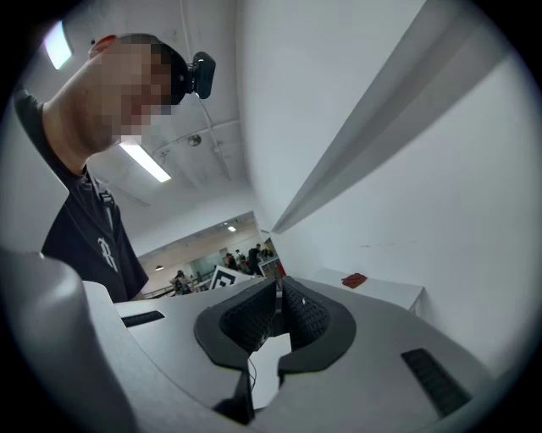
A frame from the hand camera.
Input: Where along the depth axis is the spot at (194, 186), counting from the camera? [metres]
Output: 2.93
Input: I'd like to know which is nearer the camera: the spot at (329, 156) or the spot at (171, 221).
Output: spot at (329, 156)
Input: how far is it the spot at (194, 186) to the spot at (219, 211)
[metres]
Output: 1.00
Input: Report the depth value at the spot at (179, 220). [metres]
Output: 2.67
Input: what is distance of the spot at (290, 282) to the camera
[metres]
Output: 0.09
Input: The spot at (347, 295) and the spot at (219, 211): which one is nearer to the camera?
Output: spot at (347, 295)
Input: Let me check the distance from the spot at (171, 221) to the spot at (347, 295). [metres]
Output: 3.60
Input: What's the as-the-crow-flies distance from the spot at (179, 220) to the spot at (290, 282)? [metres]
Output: 3.44
